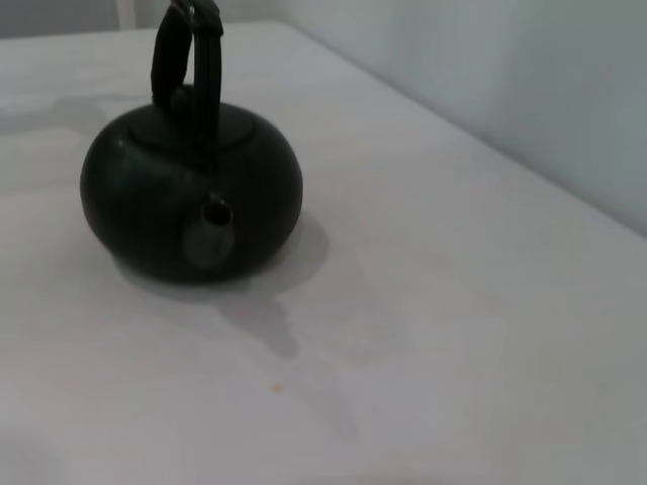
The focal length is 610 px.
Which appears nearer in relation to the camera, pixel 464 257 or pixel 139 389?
pixel 139 389

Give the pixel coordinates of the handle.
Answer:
[187,50]

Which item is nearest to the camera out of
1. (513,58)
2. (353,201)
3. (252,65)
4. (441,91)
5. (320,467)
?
(320,467)

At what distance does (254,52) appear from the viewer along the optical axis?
71.5 cm

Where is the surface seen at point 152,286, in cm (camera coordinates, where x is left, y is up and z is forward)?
(10.3, -2.4, 35.4)

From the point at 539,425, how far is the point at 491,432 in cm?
2.4

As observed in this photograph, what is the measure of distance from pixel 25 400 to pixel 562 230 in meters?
0.343

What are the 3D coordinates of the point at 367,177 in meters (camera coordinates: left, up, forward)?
(-0.029, 0.052, 0.477)

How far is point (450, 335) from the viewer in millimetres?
332

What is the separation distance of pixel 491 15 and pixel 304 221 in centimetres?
25.4

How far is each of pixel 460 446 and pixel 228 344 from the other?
125 mm

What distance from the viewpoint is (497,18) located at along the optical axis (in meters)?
0.514

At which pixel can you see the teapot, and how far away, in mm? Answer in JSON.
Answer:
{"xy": [189, 198], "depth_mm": 305}

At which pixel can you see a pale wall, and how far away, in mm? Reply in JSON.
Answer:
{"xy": [485, 71], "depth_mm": 538}

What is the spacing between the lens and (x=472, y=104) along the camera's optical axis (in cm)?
56.1

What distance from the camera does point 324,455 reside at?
0.266 meters

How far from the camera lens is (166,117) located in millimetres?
332

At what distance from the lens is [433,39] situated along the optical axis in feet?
1.923

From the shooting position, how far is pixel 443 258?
0.391 m

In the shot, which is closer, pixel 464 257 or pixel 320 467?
pixel 320 467
